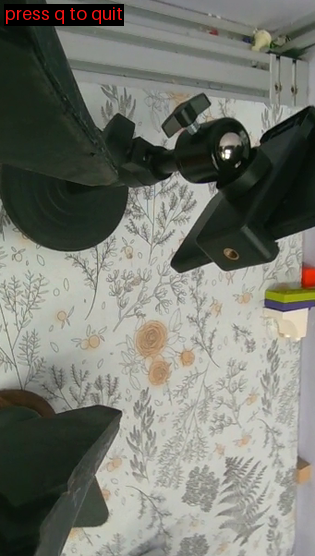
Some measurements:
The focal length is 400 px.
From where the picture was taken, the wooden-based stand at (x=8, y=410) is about 0.331 m away.
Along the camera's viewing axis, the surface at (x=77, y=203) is 0.340 m out.
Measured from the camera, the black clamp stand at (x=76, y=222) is 0.344 m away.
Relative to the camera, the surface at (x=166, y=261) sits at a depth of 0.417 m.
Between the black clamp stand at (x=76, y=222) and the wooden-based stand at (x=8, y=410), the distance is 0.170 m.
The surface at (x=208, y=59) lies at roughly 0.445 m from the camera.
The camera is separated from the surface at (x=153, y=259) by 0.408 m.
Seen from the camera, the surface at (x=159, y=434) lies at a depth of 0.437 m.
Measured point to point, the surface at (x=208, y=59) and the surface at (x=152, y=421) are 0.402 m apart.
